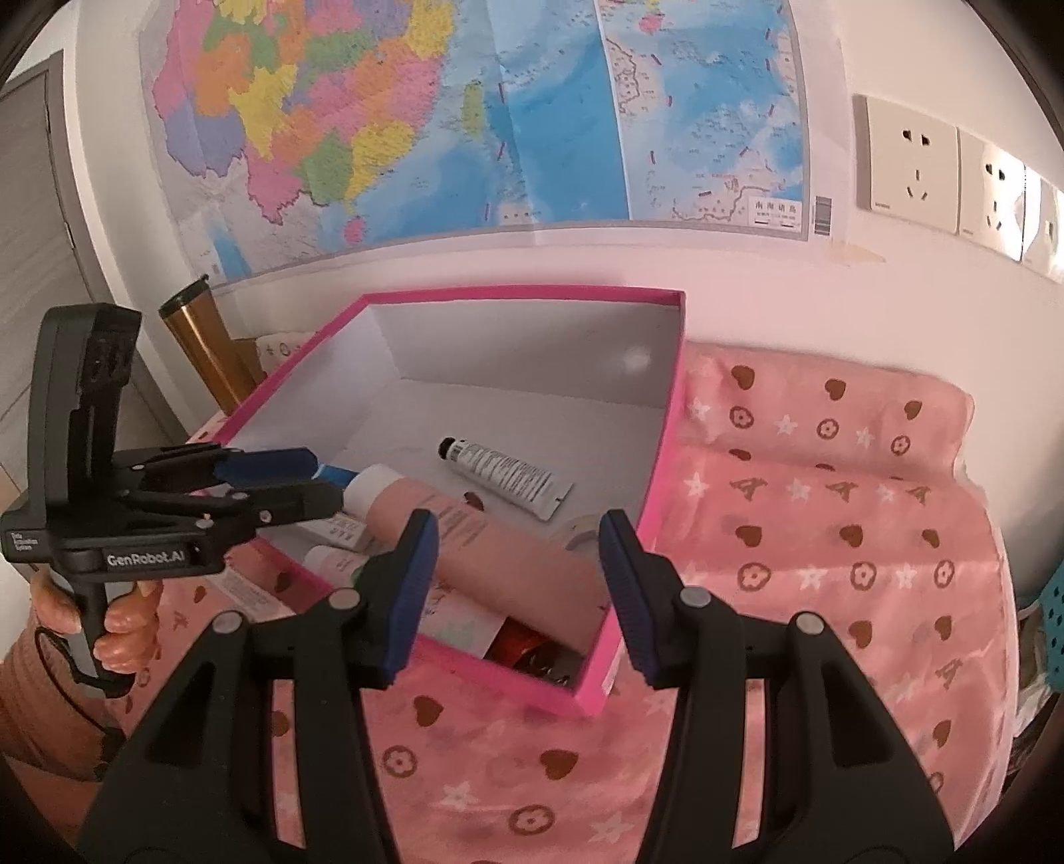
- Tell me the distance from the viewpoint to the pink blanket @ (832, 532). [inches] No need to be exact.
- 8 inches or so.
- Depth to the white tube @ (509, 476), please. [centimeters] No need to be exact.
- I'd say 28 centimeters.
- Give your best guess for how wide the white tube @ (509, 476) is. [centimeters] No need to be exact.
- 3 centimeters, roughly.
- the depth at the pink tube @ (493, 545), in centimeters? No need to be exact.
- 20 centimeters or so.
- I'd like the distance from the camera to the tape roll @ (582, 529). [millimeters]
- 239 millimeters, roughly.
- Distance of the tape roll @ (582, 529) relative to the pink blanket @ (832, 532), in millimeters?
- Roughly 172 millimeters in a straight line.
